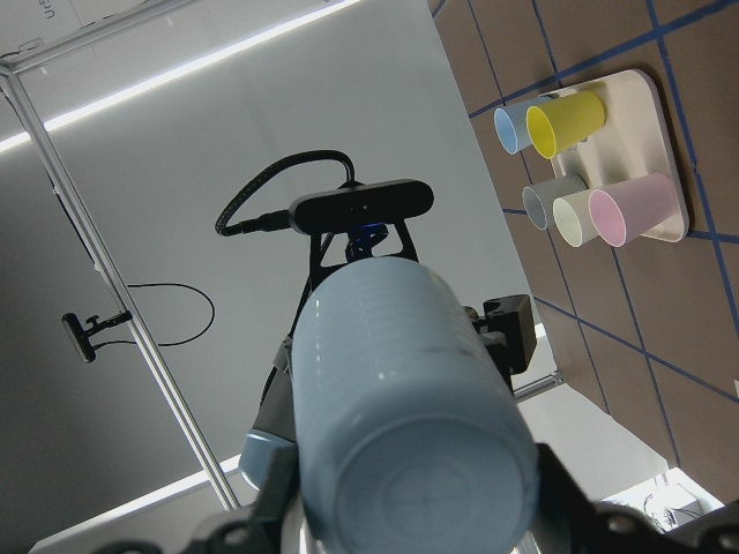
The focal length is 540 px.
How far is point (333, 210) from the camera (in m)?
0.314
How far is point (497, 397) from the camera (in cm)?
13.6
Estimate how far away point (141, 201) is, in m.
2.276
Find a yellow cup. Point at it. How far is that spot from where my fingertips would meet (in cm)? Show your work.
Where the fingertips would meet: at (411, 470), depth ~ 16.0 cm
Yellow cup: at (558, 124), depth ~ 72.7 cm
Ahead = object depth - fingertip depth = 72.7 - 16.0 = 56.7 cm
Right of the fingertips ~ 24.1 cm
Down from the fingertips ~ -26.5 cm
Straight-line distance = sqrt(ahead**2 + right**2 + down**2) = sqrt(56.7**2 + 24.1**2 + (-26.5)**2) = 67.1 cm
